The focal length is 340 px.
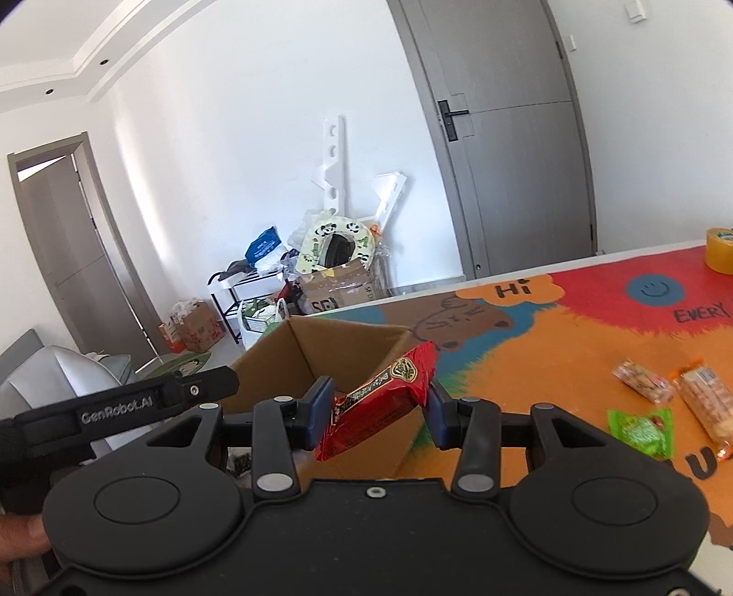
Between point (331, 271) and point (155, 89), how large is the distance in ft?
6.181

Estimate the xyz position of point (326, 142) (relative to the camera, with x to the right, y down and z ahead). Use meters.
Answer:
(-0.278, -0.886, 1.736)

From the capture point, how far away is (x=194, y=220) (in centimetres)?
212.9

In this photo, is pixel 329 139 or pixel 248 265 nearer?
pixel 329 139

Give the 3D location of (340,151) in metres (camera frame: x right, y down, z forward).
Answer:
(-0.197, -0.829, 1.734)

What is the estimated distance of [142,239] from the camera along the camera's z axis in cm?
225.1

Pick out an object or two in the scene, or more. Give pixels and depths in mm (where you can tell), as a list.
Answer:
- orange-ended cracker pack [703,399]
- box [348,349]: 328 mm
- green packet [642,431]: 186 mm
- red snack packet [367,413]: 123 mm

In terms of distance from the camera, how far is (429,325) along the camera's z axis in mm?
467

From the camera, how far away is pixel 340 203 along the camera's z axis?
5.989ft

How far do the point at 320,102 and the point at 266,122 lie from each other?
0.354 m

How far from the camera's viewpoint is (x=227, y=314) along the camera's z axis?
227.3 centimetres

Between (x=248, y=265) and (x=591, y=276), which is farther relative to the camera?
(x=248, y=265)

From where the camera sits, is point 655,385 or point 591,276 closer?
point 655,385

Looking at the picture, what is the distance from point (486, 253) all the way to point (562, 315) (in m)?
1.611

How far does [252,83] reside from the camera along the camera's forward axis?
5.341 feet

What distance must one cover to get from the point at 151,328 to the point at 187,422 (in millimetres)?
2992

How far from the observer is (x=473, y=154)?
1.668 m

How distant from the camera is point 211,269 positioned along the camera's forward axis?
2.298 meters
